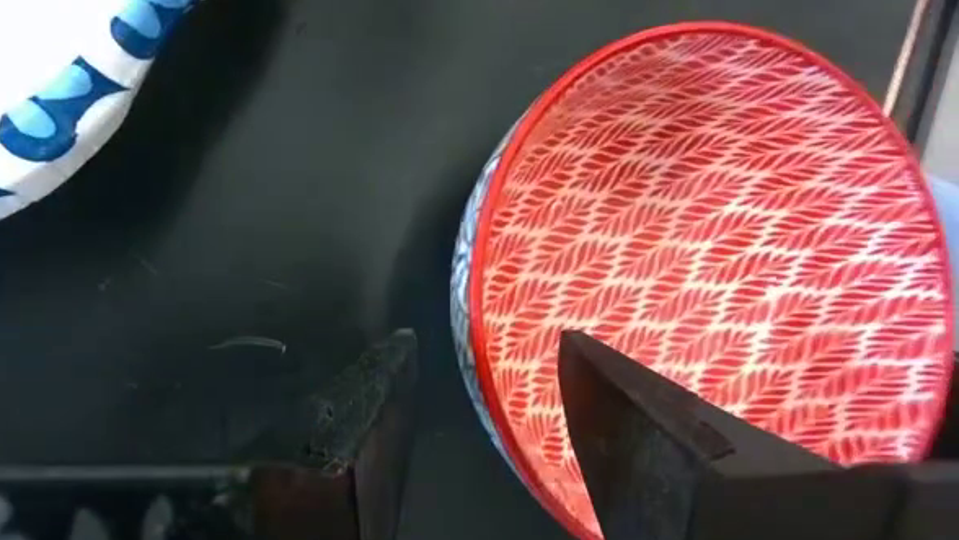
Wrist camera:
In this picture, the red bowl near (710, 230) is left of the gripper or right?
right
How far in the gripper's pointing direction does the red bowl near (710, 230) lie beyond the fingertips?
approximately 5.9 centimeters
